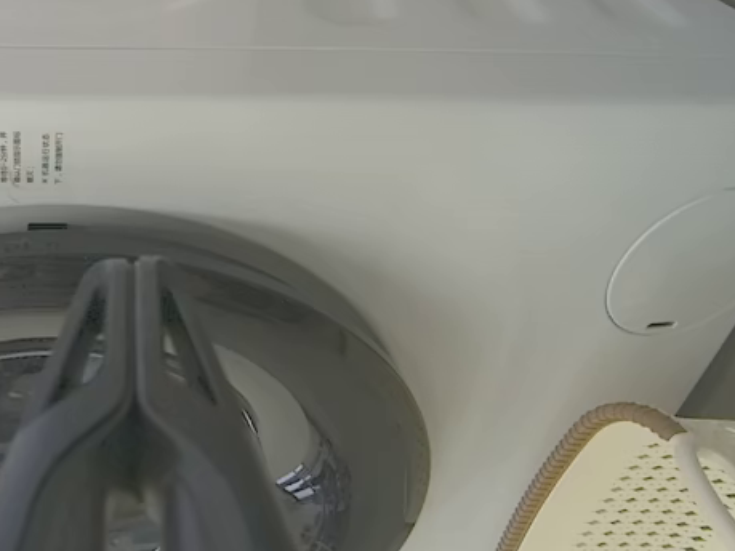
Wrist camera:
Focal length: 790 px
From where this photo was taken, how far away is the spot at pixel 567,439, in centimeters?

Around 52.4 cm.

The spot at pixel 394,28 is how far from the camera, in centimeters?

I'd estimate 41.7 cm.

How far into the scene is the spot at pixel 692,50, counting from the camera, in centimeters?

It's 46.2 cm away.

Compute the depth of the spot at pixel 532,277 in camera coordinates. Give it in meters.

About 0.464 m.

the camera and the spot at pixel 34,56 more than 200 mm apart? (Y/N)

Y

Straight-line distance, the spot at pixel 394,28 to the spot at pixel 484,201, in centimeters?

Estimated: 9.8 cm.

